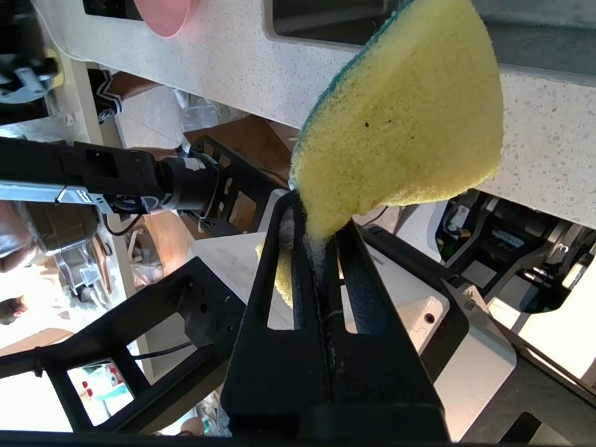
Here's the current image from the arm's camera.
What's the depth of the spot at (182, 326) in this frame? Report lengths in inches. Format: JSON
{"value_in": 14.2}
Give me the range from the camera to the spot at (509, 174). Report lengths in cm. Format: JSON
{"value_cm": 35.0}
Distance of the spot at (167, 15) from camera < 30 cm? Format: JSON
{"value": false}
